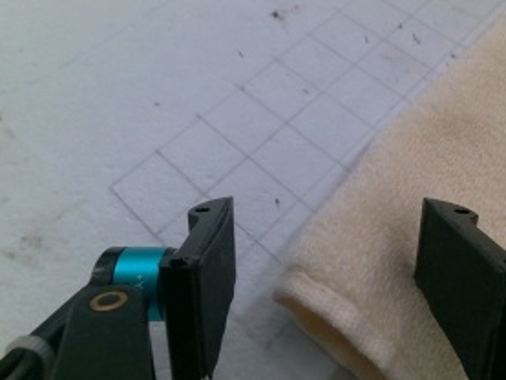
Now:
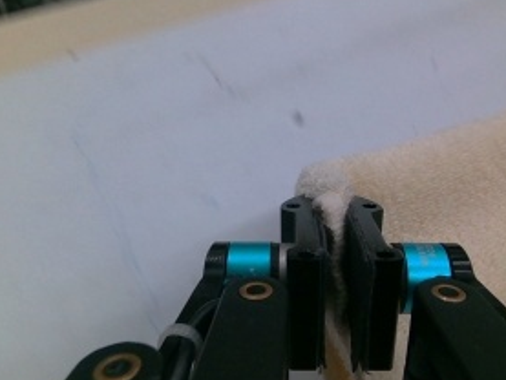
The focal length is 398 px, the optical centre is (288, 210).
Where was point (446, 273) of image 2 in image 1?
on the gripper
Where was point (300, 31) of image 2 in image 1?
out of view
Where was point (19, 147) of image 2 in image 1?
out of view
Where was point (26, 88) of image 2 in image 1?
out of view
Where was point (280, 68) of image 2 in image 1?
out of view
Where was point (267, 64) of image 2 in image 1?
out of view
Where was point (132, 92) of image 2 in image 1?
out of view
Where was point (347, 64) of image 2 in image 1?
out of view
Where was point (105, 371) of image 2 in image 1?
on the gripper
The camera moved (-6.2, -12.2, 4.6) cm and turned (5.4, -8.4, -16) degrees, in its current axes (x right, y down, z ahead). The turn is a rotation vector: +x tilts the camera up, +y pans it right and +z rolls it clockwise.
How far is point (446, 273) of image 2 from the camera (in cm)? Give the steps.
In image 1: it moves with the camera, so can't triangulate
Depth by eye: about 8.2 cm
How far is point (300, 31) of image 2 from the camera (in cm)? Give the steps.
In image 1: out of view, so can't triangulate
Depth by eye: about 21.9 cm
